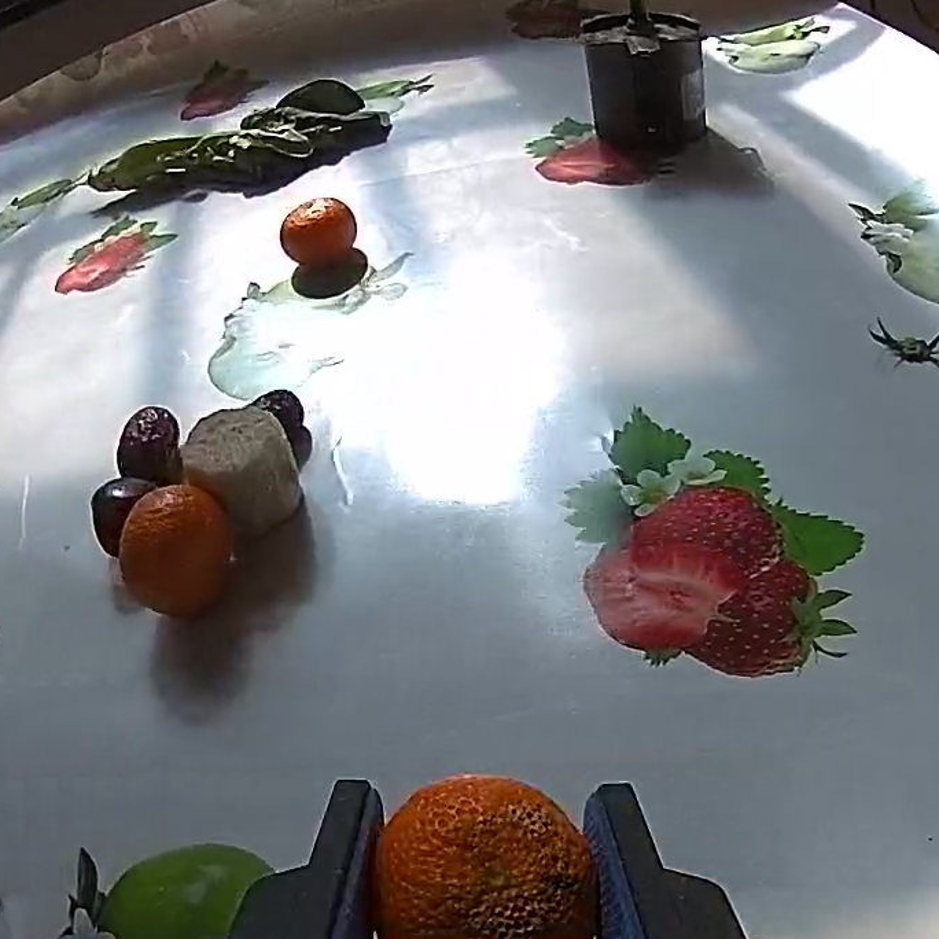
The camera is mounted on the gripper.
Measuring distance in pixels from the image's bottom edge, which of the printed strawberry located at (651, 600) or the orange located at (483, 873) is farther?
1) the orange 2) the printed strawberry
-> 2
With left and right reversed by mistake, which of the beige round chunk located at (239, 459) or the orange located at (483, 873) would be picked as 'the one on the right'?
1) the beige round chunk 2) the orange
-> 1
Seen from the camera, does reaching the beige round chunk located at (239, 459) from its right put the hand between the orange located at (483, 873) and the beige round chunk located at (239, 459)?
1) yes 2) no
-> 1
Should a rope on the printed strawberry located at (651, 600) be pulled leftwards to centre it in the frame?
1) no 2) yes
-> 2
